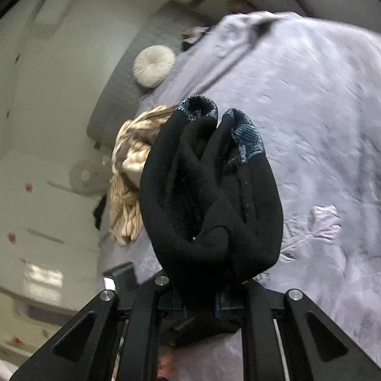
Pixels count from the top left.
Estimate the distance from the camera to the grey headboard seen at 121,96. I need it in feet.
4.4 feet
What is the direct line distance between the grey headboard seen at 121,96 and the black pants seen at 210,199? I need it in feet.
5.3 feet
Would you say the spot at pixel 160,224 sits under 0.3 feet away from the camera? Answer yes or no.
Yes
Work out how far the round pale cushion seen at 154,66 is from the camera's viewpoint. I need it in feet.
3.5 feet
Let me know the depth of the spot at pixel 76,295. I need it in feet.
4.5 feet
